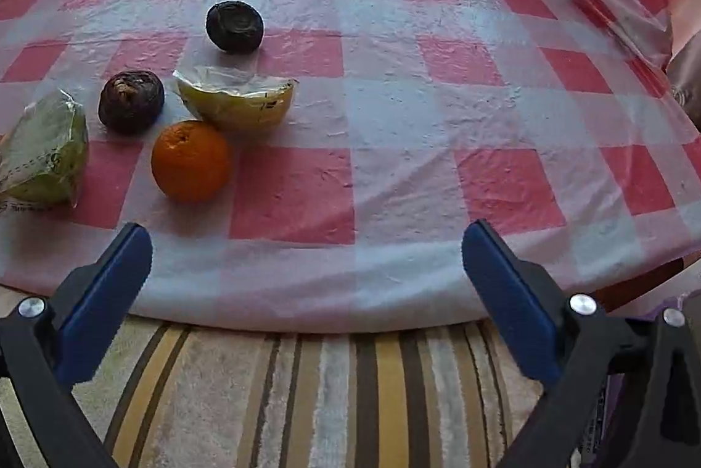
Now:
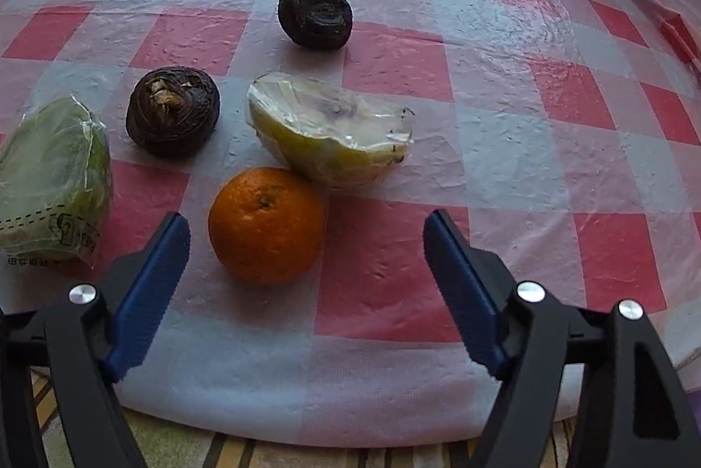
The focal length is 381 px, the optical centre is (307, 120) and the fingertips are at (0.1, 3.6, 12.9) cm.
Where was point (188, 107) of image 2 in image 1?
[140, 94]
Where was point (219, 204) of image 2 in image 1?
[156, 145]
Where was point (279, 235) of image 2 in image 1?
[191, 156]
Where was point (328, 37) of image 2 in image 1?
[244, 41]
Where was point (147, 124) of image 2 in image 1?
[112, 108]
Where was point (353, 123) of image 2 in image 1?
[244, 87]
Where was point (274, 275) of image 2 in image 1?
[193, 189]
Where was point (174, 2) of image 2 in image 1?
[133, 30]
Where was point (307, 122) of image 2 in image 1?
[211, 86]
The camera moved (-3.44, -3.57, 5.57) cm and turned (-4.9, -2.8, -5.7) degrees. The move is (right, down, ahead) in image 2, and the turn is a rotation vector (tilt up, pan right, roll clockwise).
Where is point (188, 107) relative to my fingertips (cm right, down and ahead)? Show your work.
Same point in image 1: (140, 94)
Lens distortion: small
Corrected for the turn = (140, 94) rotated by (4.9, 2.8, 5.7) degrees = (165, 46)
Shift in y = 46 − 107 = -61 px
Pixels from centre = 46 − 120 = -74 px
Depth = (focal length × move down − pixels from centre × move ahead) / shift = (381 × (-3.57) − (-74) × 5.57) / (-61) = (-1360.17 − (-412.18)) / (-61) = -947.99 / (-61) = 15.5 cm
Right of the camera ≈ -5.0 cm
Down from the camera ≈ -0.5 cm
From the fingertips = (right, down, depth) − fingertips = (-5.0, -0.5, 15.5) − (0.1, 3.6, 12.9) = (-5.1, -4.1, 2.6) cm
Would closing now pinch that exact spot? no
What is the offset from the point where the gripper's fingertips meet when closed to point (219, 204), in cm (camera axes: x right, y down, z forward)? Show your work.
Same point in image 1: (156, 145)
Lens distortion: small
Corrected for the turn = (156, 145) rotated by (4.9, 2.8, 5.7) degrees = (177, 98)
Shift in y = 98 − 204 = -106 px
Pixels from centre = 98 − 120 = -22 px
Depth = (focal length × move down − pixels from centre × move ahead) / shift = (381 × (-3.57) − (-22) × 5.57) / (-106) = (-1360.17 − (-122.54)) / (-106) = -1237.63 / (-106) = 11.7 cm
Right of the camera ≈ -2.8 cm
Down from the camera ≈ 2.7 cm
From the fingertips = (right, down, depth) − fingertips = (-2.8, 2.7, 11.7) − (0.1, 3.6, 12.9) = (-2.9, -0.9, -1.2) cm
Would closing now pinch that exact spot? maybe
